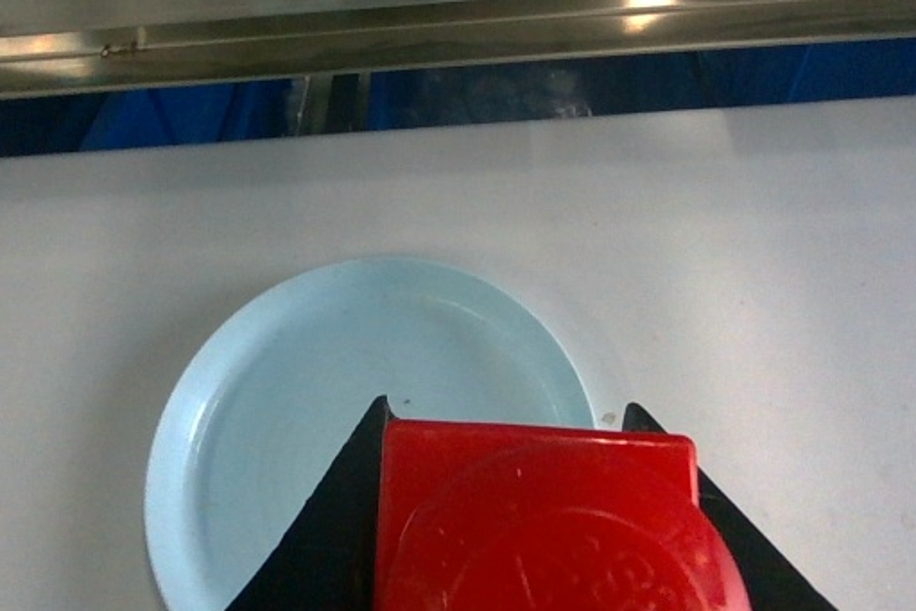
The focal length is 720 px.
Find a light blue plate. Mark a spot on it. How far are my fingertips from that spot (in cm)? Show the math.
Where the fingertips would meet: at (505, 423), depth ≈ 10.1 cm
Light blue plate: at (276, 389), depth ≈ 32.4 cm
Ahead = object depth - fingertip depth = 32.4 - 10.1 = 22.3 cm
Right of the fingertips ≈ -8.3 cm
Down from the fingertips ≈ 3.5 cm
Straight-line distance = sqrt(ahead^2 + right^2 + down^2) = sqrt(22.3^2 + (-8.3)^2 + 3.5^2) = 24.1 cm
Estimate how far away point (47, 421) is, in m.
0.33
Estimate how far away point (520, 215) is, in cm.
37.3
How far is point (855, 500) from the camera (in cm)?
28.9
